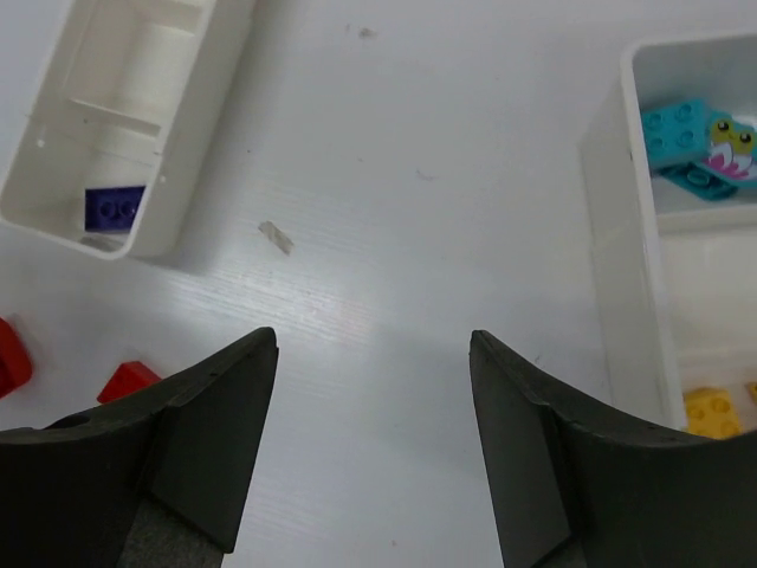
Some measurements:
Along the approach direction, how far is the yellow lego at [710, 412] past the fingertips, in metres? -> Approx. 0.043 metres
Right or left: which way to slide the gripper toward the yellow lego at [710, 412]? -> Right
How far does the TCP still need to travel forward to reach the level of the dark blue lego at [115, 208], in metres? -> Approx. 0.170 metres
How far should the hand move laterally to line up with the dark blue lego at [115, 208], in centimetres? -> 19.2 centimetres to the left
